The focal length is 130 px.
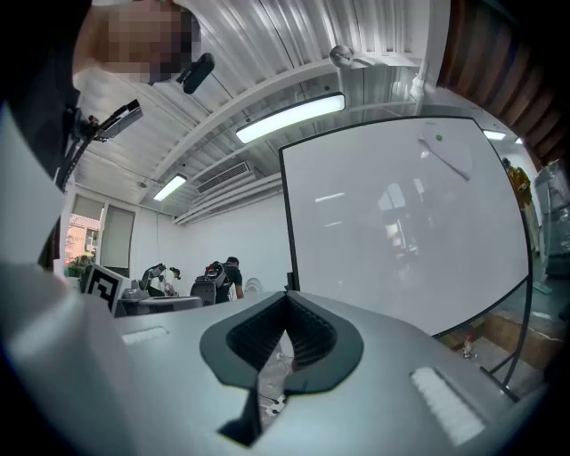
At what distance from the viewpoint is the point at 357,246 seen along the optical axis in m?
0.410

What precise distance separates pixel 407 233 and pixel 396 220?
57mm

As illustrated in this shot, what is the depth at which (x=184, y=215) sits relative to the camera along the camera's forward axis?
322.0cm

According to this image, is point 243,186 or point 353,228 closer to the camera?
point 353,228

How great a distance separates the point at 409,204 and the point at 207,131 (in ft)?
6.601

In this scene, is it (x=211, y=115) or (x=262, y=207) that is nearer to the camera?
(x=211, y=115)

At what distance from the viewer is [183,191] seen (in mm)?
2731

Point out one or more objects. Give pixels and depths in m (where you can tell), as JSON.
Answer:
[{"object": "eraser", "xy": [443, 153]}, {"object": "whiteboard", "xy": [402, 232], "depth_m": 0.360}]

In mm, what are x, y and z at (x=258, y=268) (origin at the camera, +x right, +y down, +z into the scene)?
(-570, 907, 2655)

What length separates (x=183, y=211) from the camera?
3.424 meters

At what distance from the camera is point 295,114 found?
1136mm

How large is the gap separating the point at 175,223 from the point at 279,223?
130.86 inches

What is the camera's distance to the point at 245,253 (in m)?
2.849

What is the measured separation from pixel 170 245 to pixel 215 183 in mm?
2528

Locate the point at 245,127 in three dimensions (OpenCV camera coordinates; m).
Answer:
(-0.443, -1.042, 1.232)

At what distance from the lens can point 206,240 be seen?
3.381m

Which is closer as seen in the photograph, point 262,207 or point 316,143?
point 316,143

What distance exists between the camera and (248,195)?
9.020ft
